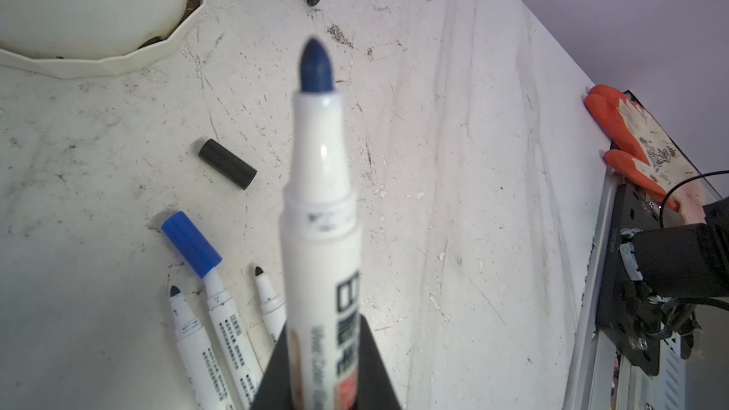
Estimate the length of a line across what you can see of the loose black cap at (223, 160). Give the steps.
Physical size ≈ 3.4 cm
Edge pixels: (202, 145), (251, 181)
Size in the image = √((251 − 202)² + (181 − 145)²) = 61 px
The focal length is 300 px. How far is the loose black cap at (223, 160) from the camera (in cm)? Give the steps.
Distance = focal length × physical size ÷ size in the image = 300 × 3.4 ÷ 61 = 16.7 cm
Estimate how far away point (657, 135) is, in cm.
42.0
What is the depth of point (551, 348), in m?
0.25
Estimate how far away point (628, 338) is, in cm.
27.7
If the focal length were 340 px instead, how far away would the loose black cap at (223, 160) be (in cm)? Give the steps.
Distance = focal length × physical size ÷ size in the image = 340 × 3.4 ÷ 61 = 19.0 cm
